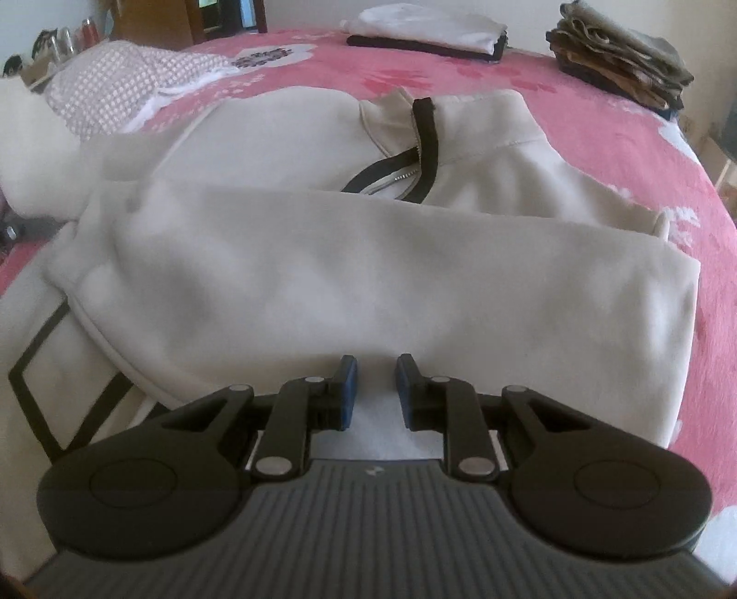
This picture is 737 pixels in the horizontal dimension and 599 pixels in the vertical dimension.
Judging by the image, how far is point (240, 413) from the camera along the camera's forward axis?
0.242 ft

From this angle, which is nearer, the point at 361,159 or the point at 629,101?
the point at 361,159

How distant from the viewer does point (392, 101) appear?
0.957 ft

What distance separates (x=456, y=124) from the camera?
0.767 ft

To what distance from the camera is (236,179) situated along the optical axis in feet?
0.80

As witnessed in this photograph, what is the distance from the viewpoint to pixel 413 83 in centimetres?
39.1

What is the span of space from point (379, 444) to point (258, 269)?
11.5cm

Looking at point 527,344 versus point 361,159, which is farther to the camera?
point 361,159

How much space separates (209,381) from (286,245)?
0.09 meters

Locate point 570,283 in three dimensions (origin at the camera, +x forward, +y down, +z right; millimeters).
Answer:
(153, -1, 99)

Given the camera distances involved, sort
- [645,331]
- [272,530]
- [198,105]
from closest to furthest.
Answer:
1. [272,530]
2. [645,331]
3. [198,105]

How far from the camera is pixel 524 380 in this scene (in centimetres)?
13.7

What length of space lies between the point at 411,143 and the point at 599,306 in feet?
0.62

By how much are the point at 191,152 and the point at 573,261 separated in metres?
0.29

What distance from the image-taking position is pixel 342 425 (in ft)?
0.30

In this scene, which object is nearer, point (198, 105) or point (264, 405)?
point (264, 405)

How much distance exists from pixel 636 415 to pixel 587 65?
1.918ft

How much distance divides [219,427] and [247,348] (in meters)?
0.09

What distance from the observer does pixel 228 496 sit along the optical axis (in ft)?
0.15

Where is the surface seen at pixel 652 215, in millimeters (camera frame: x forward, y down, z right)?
(167, -45, 183)

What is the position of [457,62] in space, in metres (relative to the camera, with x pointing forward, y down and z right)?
(0.468, -0.361, 0.138)

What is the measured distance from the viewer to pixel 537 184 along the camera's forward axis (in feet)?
0.65

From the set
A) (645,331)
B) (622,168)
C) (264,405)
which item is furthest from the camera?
(622,168)
